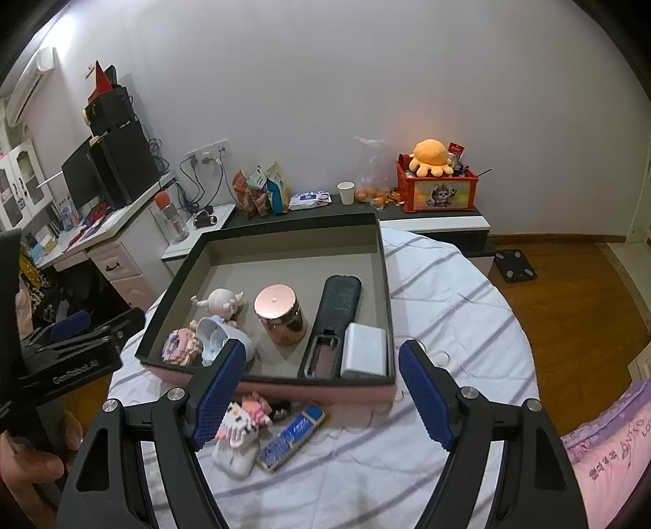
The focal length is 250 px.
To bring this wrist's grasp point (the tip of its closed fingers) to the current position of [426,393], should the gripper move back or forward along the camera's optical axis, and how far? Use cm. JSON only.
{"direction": "back", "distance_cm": 4.9}

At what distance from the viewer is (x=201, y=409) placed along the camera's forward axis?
0.066 meters

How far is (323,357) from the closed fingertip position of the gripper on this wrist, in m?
0.110

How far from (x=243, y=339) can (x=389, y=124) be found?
1007mm

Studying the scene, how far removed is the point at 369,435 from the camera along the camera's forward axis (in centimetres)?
17.9

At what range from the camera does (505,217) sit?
1099mm

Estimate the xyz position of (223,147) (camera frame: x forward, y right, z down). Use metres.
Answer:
(0.973, -0.443, -0.603)

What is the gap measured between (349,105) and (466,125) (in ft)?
1.707

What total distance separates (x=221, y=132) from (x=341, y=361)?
111.5cm

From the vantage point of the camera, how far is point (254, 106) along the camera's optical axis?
33.17 inches

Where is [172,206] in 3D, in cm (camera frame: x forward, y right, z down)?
(92.7, -64.8, -31.5)

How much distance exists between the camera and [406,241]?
343mm

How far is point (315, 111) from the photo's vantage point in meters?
0.855

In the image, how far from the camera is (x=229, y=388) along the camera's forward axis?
0.090 meters

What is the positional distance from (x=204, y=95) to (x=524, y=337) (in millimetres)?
1277

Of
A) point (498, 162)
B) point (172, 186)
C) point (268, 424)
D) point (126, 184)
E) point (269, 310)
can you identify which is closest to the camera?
point (268, 424)

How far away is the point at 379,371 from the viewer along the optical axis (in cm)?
19.7

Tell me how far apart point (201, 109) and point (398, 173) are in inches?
36.52

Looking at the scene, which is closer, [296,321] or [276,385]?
[276,385]

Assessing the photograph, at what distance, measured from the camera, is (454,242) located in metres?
0.873

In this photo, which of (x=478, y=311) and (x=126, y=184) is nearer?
(x=478, y=311)

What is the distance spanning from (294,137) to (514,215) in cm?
125.2

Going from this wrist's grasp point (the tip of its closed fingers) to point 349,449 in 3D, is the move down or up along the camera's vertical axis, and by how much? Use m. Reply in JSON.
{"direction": "down", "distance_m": 0.105}

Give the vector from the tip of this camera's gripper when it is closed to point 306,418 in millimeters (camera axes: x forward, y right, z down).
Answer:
(61, -13, 82)

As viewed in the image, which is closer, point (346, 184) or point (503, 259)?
point (346, 184)

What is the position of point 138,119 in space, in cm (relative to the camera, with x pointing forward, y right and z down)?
(76.7, -86.1, -75.4)

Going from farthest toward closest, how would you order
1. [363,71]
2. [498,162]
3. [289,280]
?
[498,162] → [363,71] → [289,280]
